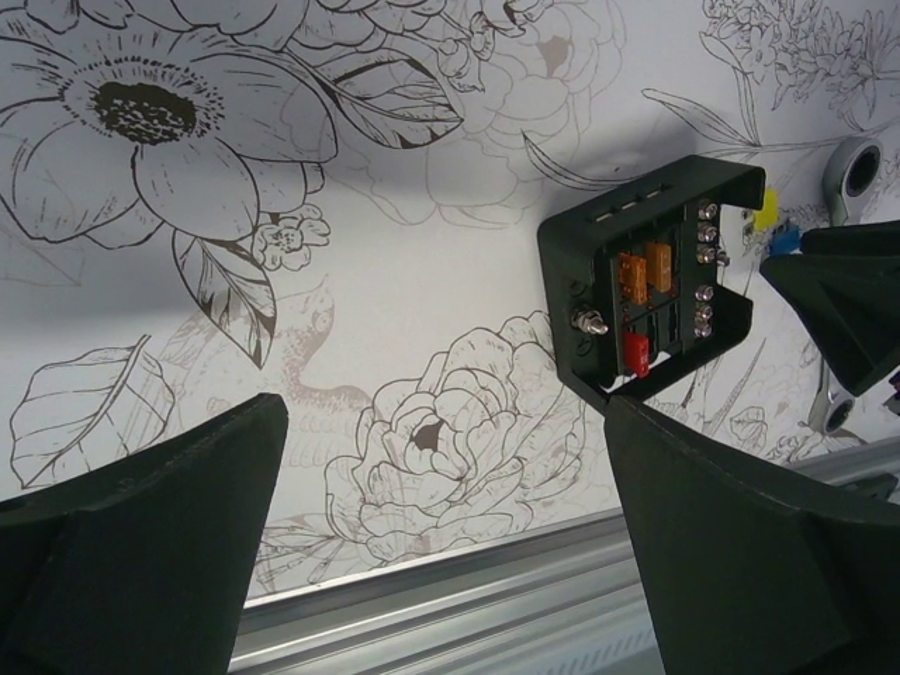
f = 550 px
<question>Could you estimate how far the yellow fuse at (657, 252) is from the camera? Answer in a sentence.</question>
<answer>The depth is 0.21m.</answer>
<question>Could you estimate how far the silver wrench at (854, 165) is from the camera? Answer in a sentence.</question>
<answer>The depth is 0.29m.</answer>
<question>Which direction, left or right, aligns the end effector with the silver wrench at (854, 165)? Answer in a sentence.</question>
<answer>I'm going with right.</answer>
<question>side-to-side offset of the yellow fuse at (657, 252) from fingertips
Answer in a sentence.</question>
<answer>That's 0.08m right.</answer>
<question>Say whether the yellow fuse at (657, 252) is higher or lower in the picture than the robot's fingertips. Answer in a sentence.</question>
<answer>The yellow fuse at (657, 252) is higher in the picture.</answer>
